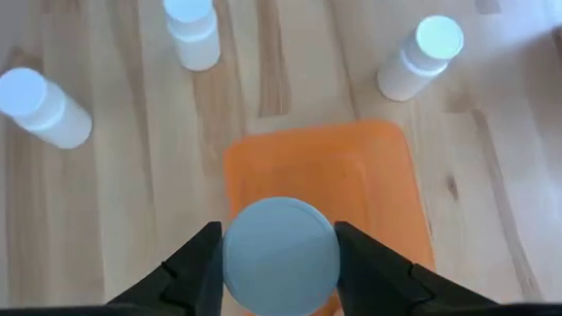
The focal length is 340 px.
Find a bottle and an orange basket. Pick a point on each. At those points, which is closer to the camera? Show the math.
Bottle: at (30, 98), depth ≈ 22.8 cm
Orange basket: at (336, 166), depth ≈ 29.5 cm
Depths: 22.8 < 29.5
Closer: bottle
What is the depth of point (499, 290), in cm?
27.9
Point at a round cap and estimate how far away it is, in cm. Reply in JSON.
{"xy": [281, 250], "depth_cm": 9.6}
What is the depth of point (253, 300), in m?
0.095
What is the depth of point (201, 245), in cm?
8.5
